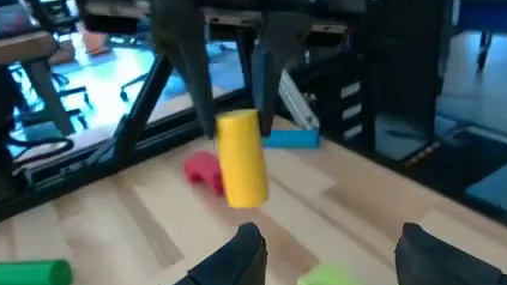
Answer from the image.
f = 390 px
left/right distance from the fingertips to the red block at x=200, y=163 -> left by 11.7 cm
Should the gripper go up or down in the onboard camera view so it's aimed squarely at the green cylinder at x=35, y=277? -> down
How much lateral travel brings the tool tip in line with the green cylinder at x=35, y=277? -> left by 22.9 cm
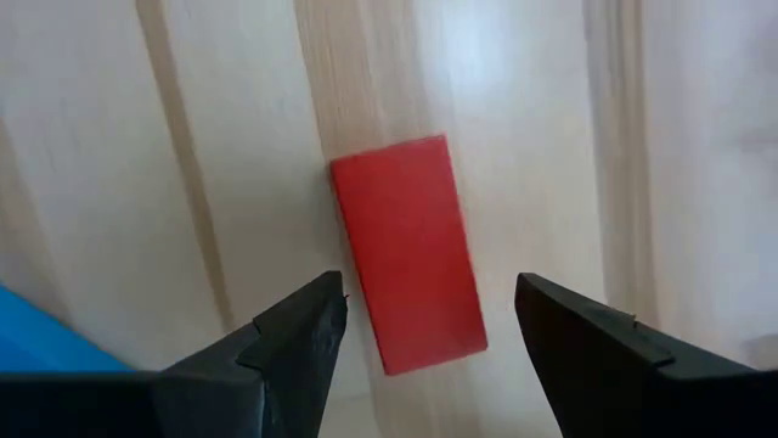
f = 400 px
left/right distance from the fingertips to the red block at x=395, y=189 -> left by 1.1 cm
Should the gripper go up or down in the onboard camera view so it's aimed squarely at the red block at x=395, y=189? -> up
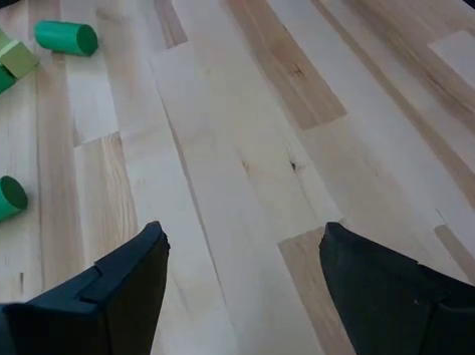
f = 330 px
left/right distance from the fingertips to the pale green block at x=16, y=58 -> left by 21.8 cm
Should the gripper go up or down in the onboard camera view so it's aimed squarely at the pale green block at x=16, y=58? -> up
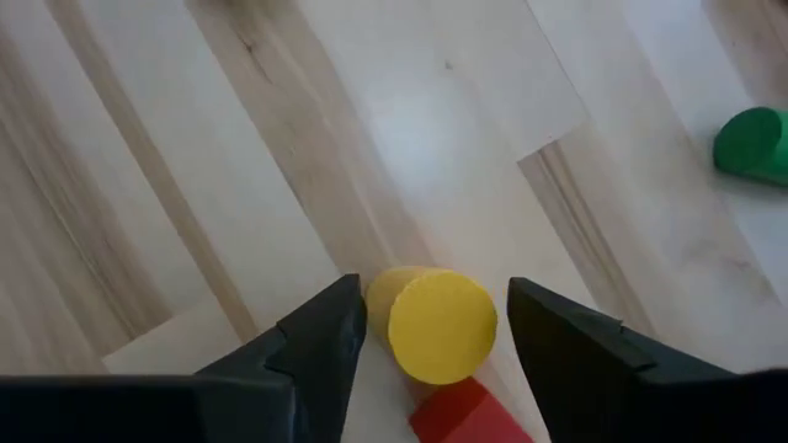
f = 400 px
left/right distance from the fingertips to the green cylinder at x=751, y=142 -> right by 14.5 cm
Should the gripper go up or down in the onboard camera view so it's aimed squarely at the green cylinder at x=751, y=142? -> up
